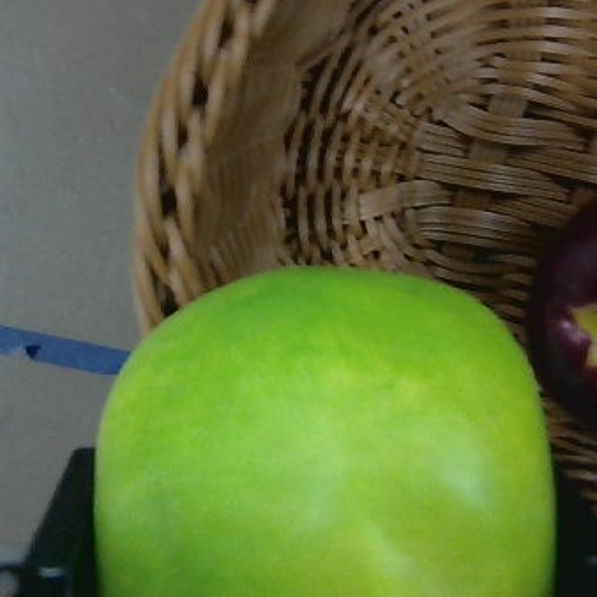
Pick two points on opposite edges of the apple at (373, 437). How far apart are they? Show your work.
Real size ≈ 8.3 cm
Edge pixels: (98, 437), (546, 437)
Apparent size = 546 - 98 = 448 px
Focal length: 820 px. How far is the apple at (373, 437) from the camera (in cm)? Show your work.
Distance = focal length * real size / apparent size = 820 * 8.3 / 448 = 15.2 cm
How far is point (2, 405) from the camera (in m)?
0.276
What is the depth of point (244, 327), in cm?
15.8
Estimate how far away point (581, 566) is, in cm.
11.6
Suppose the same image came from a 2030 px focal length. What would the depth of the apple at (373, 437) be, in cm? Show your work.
Distance = focal length * real size / apparent size = 2030 * 8.3 / 448 = 37.6 cm
